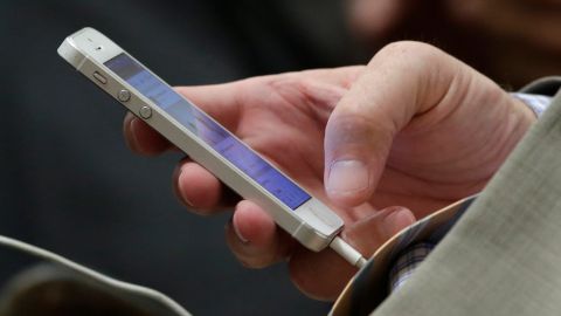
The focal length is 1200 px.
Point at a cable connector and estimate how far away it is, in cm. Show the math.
Position in the image: (347, 252)
Opposite edges: (332, 240), (364, 265)
Apparent size = sqrt((364 - 332)^2 + (265 - 240)^2) = 41 px
Actual size ≈ 1.4 cm
Depth = focal length * actual size / apparent size = 1200 * 1.4 / 41 = 41.0 cm
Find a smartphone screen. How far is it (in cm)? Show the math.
Position in the image: (208, 130)
Opposite edges: (110, 60), (302, 203)
Apparent size = sqrt((302 - 110)^2 + (203 - 60)^2) = 239 px
Actual size ≈ 8.7 cm
Depth = focal length * actual size / apparent size = 1200 * 8.7 / 239 = 43.7 cm
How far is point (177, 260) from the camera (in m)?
0.627
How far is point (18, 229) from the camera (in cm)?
63.1
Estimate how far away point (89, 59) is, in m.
0.425
